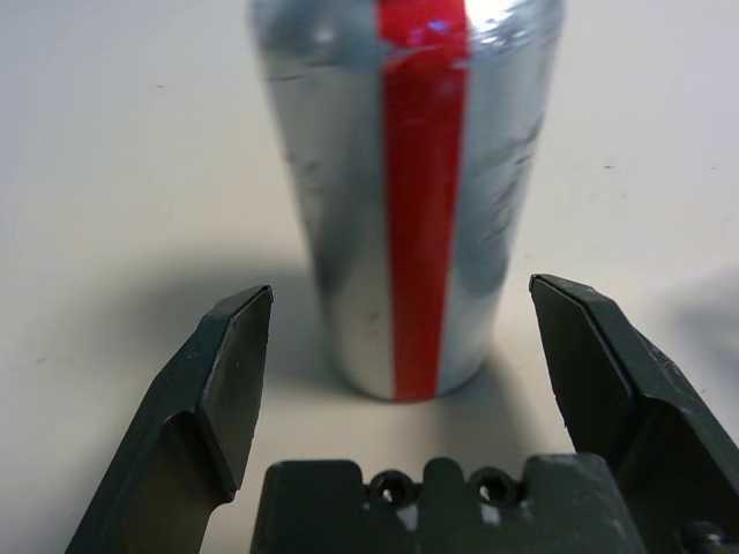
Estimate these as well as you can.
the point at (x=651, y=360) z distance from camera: 82 millimetres
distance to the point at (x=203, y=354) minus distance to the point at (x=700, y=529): 26 millimetres
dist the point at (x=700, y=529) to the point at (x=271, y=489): 57 millimetres
